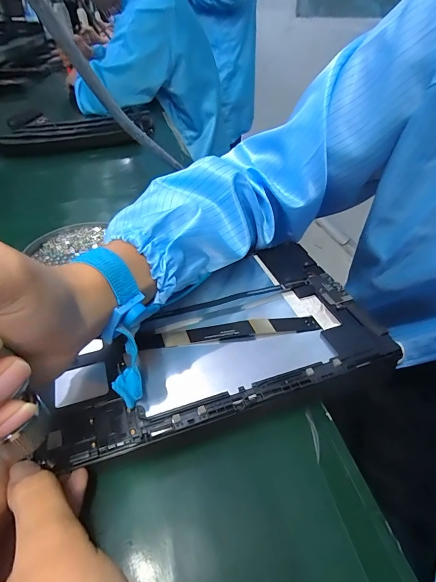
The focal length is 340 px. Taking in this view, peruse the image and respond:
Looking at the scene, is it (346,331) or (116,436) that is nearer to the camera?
(116,436)

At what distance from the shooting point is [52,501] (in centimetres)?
13.4

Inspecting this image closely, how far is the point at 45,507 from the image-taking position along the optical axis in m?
0.13

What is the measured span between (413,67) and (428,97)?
2.2cm

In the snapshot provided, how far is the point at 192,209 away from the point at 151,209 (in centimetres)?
3.2

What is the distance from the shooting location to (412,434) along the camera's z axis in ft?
0.96

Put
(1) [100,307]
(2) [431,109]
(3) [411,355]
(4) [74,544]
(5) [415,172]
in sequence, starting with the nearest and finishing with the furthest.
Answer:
1. (4) [74,544]
2. (1) [100,307]
3. (2) [431,109]
4. (5) [415,172]
5. (3) [411,355]

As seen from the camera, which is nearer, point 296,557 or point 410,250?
point 296,557

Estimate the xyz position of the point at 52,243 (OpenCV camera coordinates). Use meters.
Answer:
(-0.177, -0.050, 0.360)

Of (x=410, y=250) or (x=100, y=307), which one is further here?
(x=410, y=250)

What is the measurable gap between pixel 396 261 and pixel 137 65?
0.84 meters

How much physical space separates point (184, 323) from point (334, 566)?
0.597ft

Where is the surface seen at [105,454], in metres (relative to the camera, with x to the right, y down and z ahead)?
(-0.061, 0.088, 0.179)

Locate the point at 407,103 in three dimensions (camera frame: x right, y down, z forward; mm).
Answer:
(130, -129, 238)

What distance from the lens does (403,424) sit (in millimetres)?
300

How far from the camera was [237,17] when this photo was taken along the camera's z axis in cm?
123.8

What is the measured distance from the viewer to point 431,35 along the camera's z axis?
217 millimetres

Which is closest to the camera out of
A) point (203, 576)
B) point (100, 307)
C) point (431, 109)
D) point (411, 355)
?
point (100, 307)

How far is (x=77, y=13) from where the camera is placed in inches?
74.69

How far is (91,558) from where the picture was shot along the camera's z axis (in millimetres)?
116

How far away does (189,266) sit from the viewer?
249 mm

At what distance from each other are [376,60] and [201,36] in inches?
34.98

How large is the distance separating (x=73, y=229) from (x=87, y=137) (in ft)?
1.19
